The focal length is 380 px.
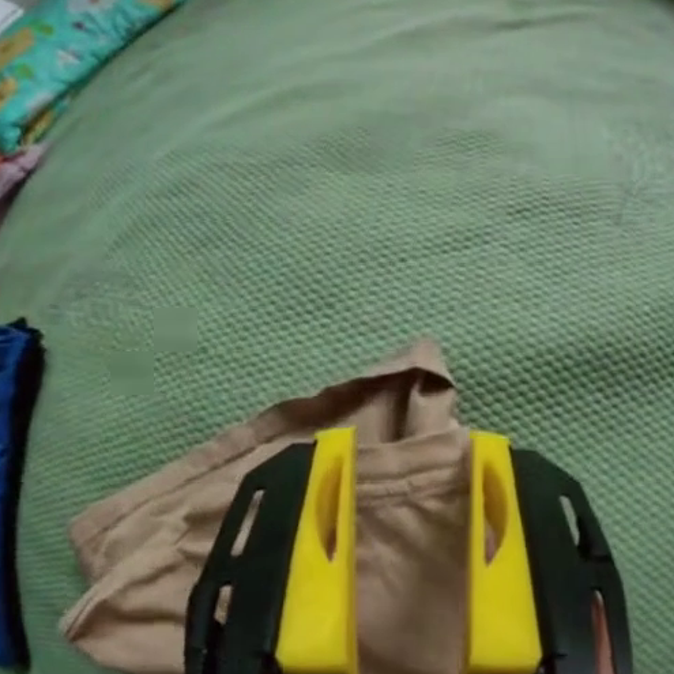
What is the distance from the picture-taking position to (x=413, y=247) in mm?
194

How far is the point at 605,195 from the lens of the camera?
185 millimetres

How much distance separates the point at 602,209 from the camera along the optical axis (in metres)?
0.181

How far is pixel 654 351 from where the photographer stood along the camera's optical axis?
5.62 inches

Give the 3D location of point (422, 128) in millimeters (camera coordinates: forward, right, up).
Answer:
(229, 47, 135)

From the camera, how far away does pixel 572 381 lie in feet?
0.485

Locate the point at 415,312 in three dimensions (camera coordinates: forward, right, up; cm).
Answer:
(18.0, 3.6, 1.2)

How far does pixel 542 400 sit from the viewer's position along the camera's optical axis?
149mm

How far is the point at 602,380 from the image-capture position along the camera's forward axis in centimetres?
14.5

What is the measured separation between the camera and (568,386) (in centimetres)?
14.8

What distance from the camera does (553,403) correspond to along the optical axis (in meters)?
0.147
